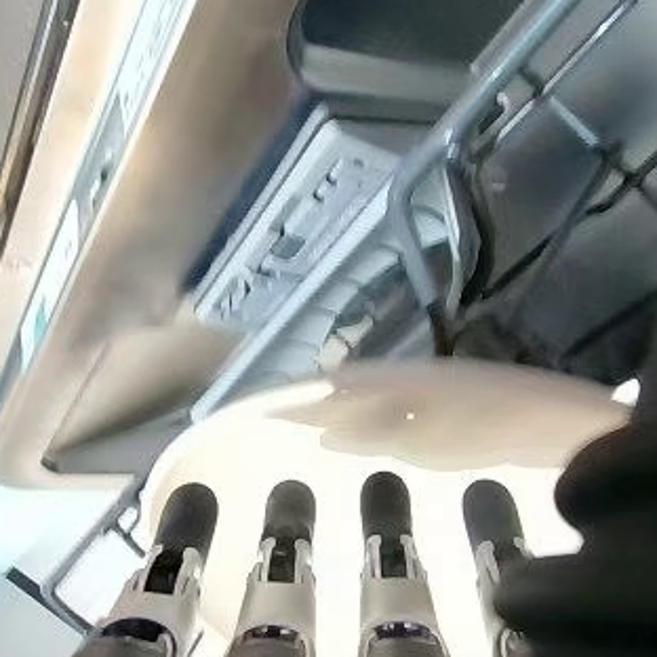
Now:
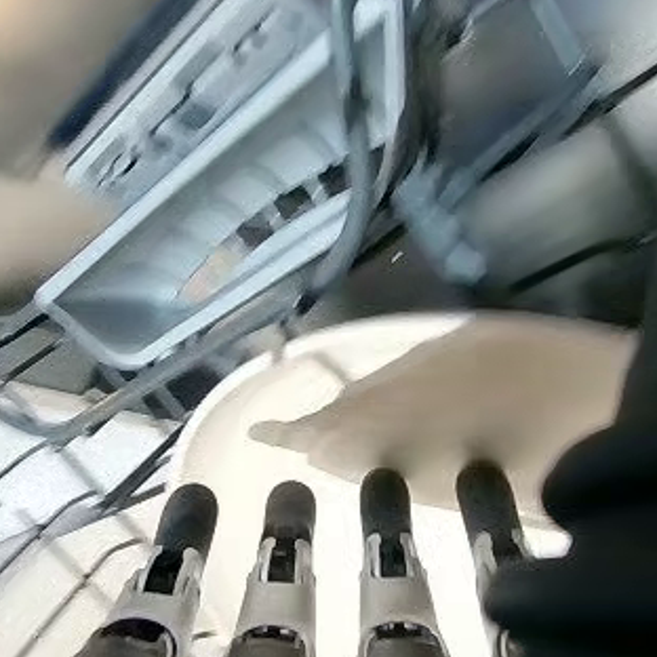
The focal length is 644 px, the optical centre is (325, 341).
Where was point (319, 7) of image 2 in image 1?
[377, 149]
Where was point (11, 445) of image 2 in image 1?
hidden
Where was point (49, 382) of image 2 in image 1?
hidden
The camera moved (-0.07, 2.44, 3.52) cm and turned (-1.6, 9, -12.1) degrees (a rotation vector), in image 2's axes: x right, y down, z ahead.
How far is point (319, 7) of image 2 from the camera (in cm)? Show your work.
Same point in image 1: (377, 149)
Lens distortion: small
Corrected for the turn = (377, 149) rotated by (1.6, -9, 12.1) degrees = (318, 135)
Disparity in y = 135 - 7 = 128 px
Pixels from centre = 135 - 341 = -206 px
Depth = (focal length × move down - pixels from centre × move ahead) / disparity = (644 × 2.44 - (-206) × 3.52) / 128 = (1571.36 - (-725.12)) / 128 = 2296.48 / 128 = 17.9 cm
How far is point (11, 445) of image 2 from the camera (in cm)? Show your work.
Same point in image 1: hidden, so can't triangulate
Depth ≈ 34.5 cm
